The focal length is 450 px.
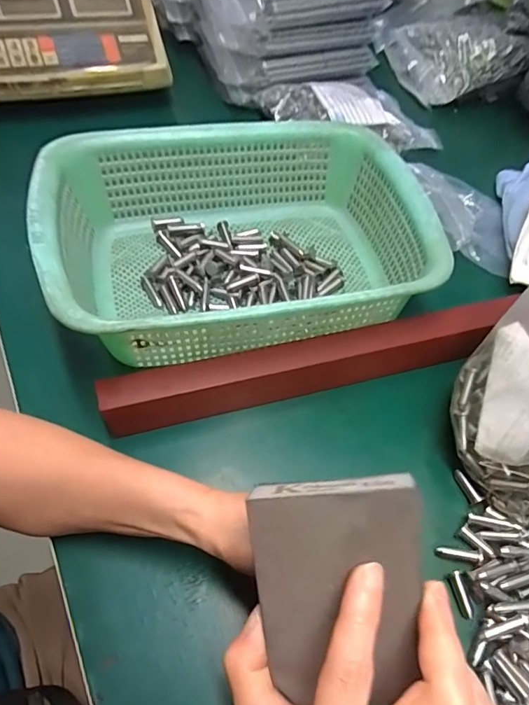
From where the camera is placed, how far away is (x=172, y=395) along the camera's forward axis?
0.319m

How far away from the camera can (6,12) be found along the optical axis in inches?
22.82

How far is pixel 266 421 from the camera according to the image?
35.2 cm

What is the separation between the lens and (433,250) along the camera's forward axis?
1.207 ft

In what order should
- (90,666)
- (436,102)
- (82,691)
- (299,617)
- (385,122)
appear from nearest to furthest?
(299,617) → (90,666) → (82,691) → (385,122) → (436,102)

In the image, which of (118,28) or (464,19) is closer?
(118,28)

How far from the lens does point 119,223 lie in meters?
0.465

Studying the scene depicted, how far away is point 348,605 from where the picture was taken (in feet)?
0.484

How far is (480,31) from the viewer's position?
65.4 cm

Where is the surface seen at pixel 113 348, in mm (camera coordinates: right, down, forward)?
(-105, 4, 334)

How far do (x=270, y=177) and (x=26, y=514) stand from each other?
368 millimetres

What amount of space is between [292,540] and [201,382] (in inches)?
6.87

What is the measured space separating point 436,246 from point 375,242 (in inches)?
3.90

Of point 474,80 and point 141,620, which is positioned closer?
point 141,620

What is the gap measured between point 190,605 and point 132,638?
0.126ft

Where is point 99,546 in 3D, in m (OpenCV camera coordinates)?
(-0.109, 0.130, 0.280)

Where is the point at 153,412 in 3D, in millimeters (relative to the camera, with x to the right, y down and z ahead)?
(-79, 48, 324)

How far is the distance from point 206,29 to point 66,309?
473mm

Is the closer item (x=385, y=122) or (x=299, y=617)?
(x=299, y=617)

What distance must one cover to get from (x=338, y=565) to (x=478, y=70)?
2.214ft

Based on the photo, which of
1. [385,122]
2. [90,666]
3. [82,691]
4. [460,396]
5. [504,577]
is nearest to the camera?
[90,666]

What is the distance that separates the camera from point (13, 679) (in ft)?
1.082

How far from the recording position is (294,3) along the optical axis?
1.931ft
